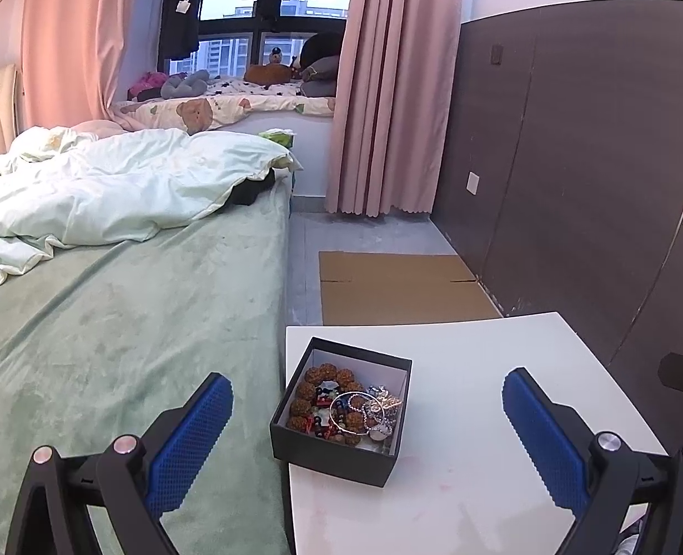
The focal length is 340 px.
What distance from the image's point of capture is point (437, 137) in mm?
1681

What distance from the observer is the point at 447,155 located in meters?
1.719

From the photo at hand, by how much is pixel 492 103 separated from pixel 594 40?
640 millimetres

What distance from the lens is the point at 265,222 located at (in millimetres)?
743

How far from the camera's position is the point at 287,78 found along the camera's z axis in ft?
6.806

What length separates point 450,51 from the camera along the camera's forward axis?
1431mm

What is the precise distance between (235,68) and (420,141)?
1.684m

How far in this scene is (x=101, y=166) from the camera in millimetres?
895

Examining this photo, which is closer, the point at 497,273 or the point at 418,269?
the point at 497,273

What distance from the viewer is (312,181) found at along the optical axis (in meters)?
1.859

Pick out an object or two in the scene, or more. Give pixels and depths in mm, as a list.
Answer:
- white table (457,505): 247 mm
- dark panelled wall (617,160): 639 mm
- green cover (90,338): 374 mm
- small black open box (337,451): 248 mm

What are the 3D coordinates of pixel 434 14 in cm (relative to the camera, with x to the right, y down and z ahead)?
(43.6, -132.2, 129.0)

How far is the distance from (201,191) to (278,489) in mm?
655

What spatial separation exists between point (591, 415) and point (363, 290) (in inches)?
41.02

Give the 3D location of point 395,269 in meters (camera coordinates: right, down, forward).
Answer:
(0.236, -0.034, 1.484)

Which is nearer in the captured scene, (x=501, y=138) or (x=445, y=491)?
(x=445, y=491)

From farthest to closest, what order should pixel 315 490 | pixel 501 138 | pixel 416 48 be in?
pixel 416 48 > pixel 501 138 > pixel 315 490

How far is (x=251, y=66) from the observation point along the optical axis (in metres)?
2.068
